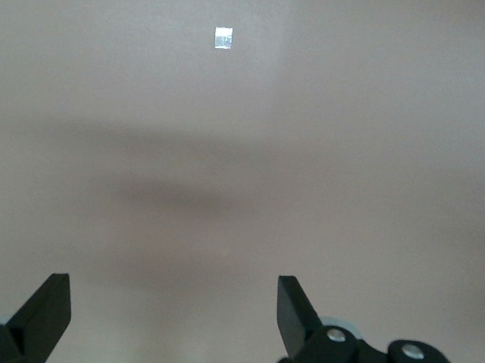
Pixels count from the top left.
the pale square at x=222, y=38 above/below tool axis (wrist cam)	up 194 mm
axial distance tip to the pale square at x=222, y=38	374 mm
the pale square at x=222, y=38 side relative to gripper (left/right)	right
